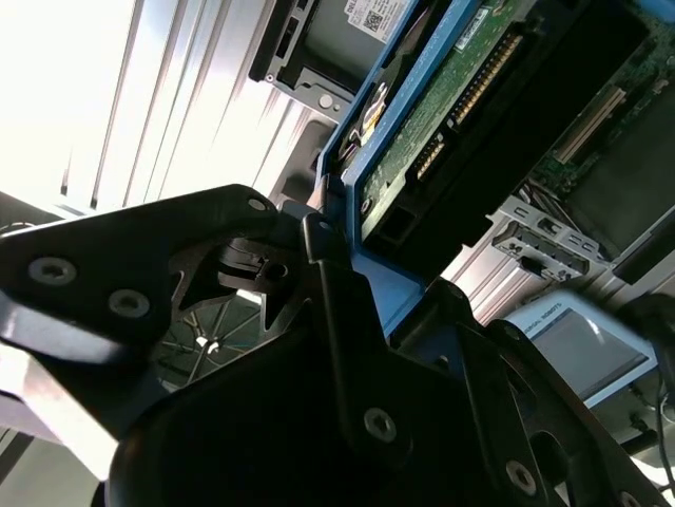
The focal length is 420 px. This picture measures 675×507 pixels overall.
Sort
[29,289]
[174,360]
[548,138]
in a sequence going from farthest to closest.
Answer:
[174,360] → [548,138] → [29,289]

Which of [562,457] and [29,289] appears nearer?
[29,289]

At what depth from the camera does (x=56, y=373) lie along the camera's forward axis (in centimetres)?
6.5

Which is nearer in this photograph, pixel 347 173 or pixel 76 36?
pixel 347 173

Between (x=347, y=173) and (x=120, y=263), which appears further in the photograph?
(x=347, y=173)

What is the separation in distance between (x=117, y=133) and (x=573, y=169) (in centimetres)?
53.3

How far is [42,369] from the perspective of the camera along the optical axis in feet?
0.21

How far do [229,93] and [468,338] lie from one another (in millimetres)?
443

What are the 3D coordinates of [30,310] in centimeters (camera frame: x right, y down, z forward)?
(-4.7, 0.9, 6.3)

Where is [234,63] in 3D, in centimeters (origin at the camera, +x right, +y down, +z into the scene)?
(-11.0, -20.3, 44.9)

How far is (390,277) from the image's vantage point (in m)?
0.13

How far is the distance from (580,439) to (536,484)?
3.4 centimetres

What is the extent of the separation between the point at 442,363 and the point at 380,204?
5.5cm

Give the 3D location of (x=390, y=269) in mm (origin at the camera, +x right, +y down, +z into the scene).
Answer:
(16, 6, 127)

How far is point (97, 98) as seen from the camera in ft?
1.57

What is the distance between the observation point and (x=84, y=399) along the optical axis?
63mm

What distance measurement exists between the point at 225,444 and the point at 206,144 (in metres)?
0.49

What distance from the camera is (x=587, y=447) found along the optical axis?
95 millimetres

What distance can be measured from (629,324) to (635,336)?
0.02 metres

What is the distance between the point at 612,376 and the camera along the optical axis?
0.62m

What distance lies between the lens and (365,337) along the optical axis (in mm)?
83

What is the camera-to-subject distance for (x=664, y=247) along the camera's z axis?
13.50 inches

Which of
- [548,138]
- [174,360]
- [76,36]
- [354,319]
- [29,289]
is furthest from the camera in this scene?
[174,360]
